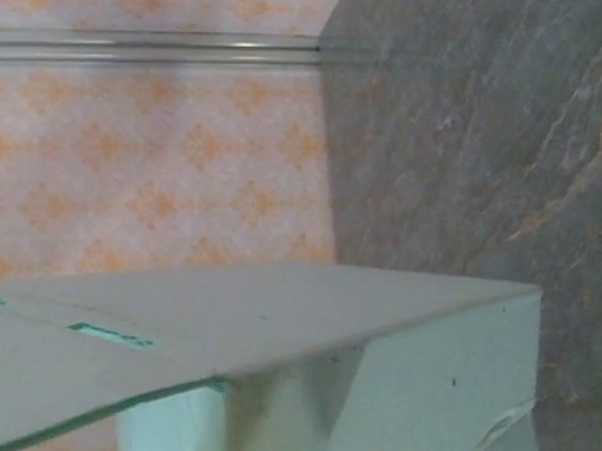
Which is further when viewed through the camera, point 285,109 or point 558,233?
point 285,109

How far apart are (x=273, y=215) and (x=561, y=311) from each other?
0.46 metres

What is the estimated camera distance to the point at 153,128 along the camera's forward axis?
75.5 centimetres

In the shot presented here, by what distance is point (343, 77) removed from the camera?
2.329ft

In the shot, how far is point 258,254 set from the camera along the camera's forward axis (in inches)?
29.90

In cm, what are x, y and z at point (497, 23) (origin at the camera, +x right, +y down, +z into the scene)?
(12.4, -12.8, 41.0)

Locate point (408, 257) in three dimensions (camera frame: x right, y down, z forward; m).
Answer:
(0.092, 0.028, 0.548)

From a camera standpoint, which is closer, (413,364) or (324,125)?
(413,364)

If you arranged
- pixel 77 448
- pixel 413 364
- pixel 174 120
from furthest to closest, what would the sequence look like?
pixel 174 120
pixel 77 448
pixel 413 364

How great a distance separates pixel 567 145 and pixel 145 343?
0.30 meters

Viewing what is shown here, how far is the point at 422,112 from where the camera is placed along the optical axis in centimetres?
51.8

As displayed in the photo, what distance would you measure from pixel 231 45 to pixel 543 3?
478 millimetres

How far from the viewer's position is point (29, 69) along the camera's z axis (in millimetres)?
730

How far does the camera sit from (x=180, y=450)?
95 millimetres

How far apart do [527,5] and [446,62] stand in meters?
0.10

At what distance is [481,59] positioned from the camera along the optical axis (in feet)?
1.40

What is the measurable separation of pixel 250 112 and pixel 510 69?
0.44 m

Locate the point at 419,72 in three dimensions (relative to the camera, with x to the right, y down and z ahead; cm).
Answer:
(9.5, -12.4, 51.9)

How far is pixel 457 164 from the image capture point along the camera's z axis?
464mm

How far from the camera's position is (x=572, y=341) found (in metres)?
0.34

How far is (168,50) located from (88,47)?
9.4cm

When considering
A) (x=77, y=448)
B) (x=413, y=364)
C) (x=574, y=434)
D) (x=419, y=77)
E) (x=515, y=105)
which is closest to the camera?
(x=413, y=364)
